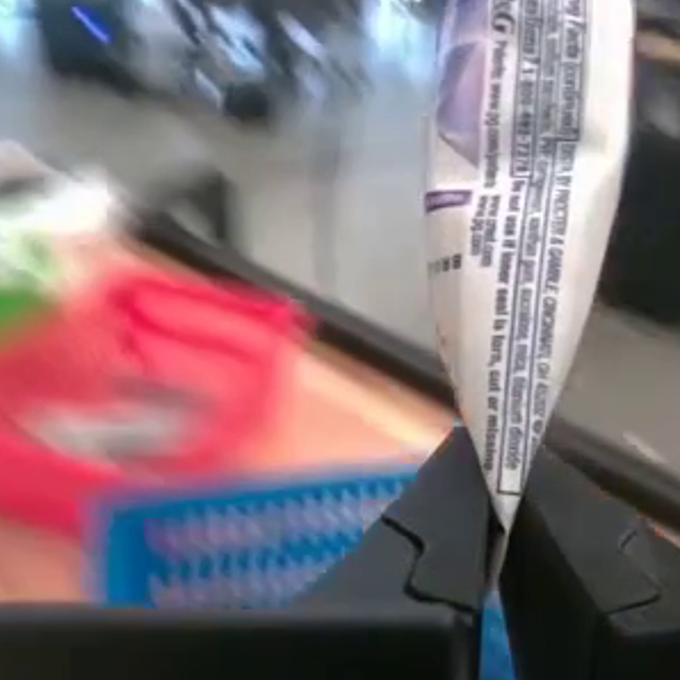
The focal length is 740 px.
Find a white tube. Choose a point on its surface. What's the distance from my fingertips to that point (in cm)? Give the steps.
Where the fingertips would meet: pixel (501, 454), depth: about 10.9 cm
White tube: pixel (530, 124), depth: about 9.3 cm
Ahead = object depth - fingertip depth = 9.3 - 10.9 = -1.6 cm
Right of the fingertips: about 0.2 cm
Down from the fingertips: about -4.4 cm
Total distance = sqrt(ahead^2 + right^2 + down^2) = sqrt((-1.6)^2 + 0.2^2 + (-4.4)^2) = 4.7 cm
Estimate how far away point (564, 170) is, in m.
0.092
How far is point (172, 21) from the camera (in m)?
3.889
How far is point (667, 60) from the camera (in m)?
2.508
